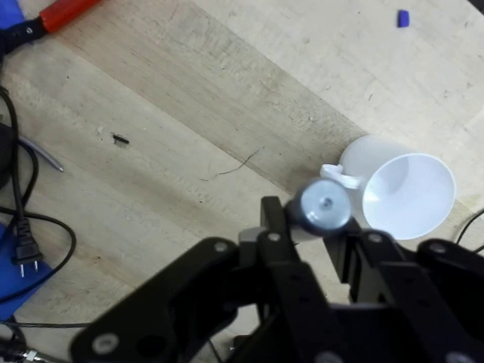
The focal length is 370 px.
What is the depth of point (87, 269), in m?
0.399
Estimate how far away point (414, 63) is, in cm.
33.5
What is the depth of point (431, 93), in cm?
34.4
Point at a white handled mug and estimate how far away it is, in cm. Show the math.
Location: (398, 181)
Edge pixels: (357, 139), (433, 229)
Span in the image = sqrt((433 - 357)^2 + (229 - 139)^2) = 118 px
Physical span ≈ 10.1 cm
Distance = focal length * physical span / span in the image = 370 * 10.1 / 118 = 31.7 cm
